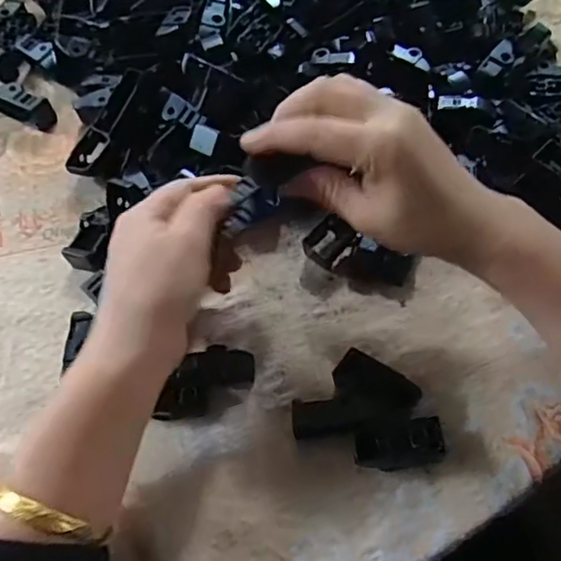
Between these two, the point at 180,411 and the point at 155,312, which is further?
the point at 180,411

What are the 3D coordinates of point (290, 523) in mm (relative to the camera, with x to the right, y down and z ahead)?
(6, 127, 303)

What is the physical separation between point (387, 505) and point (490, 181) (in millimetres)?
228

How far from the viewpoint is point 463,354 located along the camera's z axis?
339mm

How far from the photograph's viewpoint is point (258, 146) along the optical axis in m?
0.29

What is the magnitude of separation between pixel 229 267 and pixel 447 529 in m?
0.19

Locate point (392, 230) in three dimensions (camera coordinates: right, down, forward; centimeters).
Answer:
(5.8, -2.5, 28.9)

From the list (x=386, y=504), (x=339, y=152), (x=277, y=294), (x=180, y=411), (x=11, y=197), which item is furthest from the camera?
(x=11, y=197)

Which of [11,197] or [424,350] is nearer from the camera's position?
[424,350]

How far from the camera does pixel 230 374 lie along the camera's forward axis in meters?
0.34

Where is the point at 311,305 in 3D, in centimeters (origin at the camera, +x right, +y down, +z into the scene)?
(2.1, 1.6, 36.9)

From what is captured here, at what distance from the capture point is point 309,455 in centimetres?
31.8

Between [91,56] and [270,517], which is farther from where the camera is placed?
[91,56]

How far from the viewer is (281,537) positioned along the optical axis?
0.30 meters

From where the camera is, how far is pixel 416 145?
26.8 centimetres

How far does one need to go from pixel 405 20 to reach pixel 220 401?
317 millimetres

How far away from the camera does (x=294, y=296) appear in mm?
373

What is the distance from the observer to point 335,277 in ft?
1.24

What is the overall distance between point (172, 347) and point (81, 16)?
335mm

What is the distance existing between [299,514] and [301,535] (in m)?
0.01

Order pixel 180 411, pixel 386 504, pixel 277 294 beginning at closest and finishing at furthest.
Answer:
pixel 386 504 < pixel 180 411 < pixel 277 294

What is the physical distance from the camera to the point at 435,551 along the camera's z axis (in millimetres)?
289

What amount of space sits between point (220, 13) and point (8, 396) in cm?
31.7
